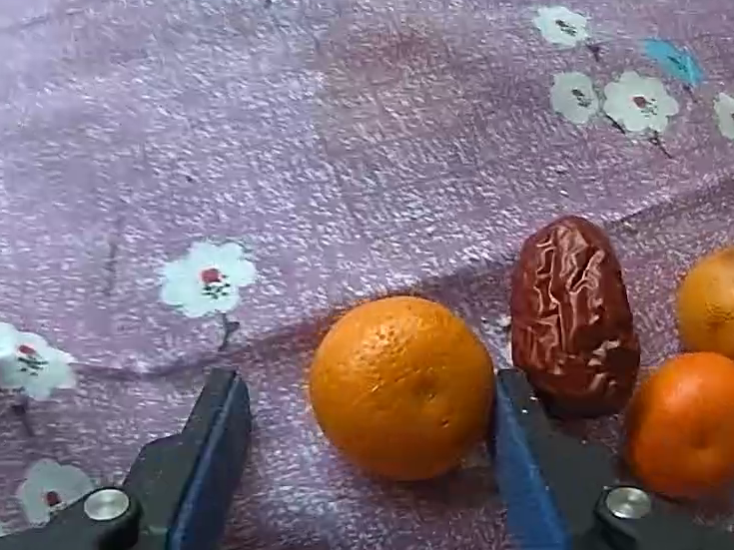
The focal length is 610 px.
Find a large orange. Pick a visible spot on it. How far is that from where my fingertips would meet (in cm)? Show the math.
Where the fingertips would meet: at (366, 384), depth ≈ 13.1 cm
Large orange: at (402, 386), depth ≈ 10.2 cm
Ahead = object depth - fingertip depth = 10.2 - 13.1 = -2.9 cm
Right of the fingertips ≈ 0.6 cm
Down from the fingertips ≈ -0.7 cm
Distance = sqrt(ahead^2 + right^2 + down^2) = sqrt((-2.9)^2 + 0.6^2 + (-0.7)^2) = 3.0 cm
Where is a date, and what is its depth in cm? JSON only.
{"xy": [572, 316], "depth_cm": 11.9}
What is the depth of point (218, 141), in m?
0.149
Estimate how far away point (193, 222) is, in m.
0.139
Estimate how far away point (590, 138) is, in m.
0.167
